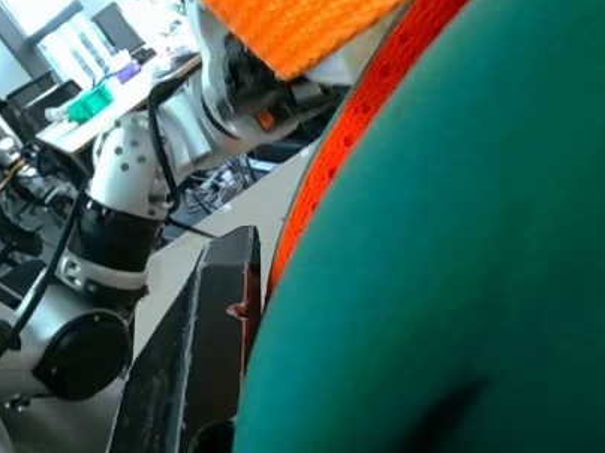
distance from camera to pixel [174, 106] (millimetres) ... 361
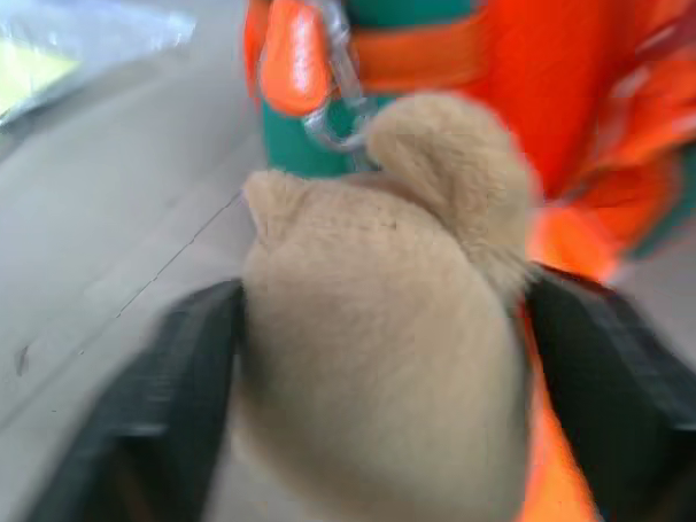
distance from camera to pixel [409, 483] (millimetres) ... 75
